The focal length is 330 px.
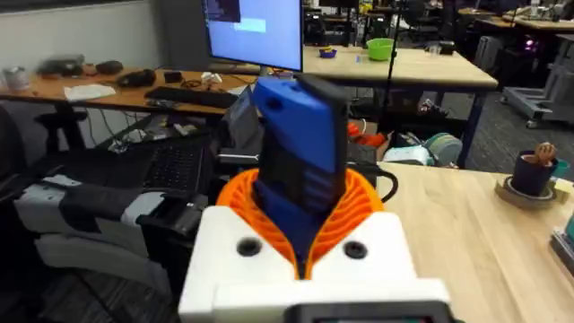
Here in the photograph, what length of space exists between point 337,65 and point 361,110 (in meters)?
0.648

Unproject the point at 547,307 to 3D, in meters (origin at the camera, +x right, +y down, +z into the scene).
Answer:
(0.396, 0.233, 0.506)

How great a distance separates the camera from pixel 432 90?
206.0 centimetres

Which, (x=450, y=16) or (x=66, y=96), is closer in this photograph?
(x=66, y=96)

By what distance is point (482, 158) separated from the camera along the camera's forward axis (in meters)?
2.680

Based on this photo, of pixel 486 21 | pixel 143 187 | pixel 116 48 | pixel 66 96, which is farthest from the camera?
pixel 486 21

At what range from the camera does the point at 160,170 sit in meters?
0.822

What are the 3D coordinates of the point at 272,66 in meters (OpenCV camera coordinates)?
(-0.085, -0.407, 1.488)

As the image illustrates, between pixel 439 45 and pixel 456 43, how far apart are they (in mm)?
2960

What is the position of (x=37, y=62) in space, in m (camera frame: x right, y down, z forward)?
(-1.614, -0.600, 2.083)

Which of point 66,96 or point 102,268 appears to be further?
point 66,96

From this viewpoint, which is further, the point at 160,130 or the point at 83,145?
the point at 160,130

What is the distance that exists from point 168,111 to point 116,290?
0.867 m

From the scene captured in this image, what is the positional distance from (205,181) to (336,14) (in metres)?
5.040

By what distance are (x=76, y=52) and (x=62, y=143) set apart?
881mm

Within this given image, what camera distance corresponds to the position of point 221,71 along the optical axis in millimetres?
2016

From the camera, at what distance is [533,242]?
0.628 m

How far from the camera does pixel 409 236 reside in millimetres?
634

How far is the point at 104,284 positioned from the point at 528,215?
1.698 meters

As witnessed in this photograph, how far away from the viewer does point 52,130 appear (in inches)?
65.99

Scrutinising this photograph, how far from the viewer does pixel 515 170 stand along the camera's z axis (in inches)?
29.26

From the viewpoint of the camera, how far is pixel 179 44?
306.4 cm

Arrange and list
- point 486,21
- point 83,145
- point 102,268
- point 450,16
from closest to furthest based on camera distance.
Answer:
point 102,268 → point 83,145 → point 486,21 → point 450,16
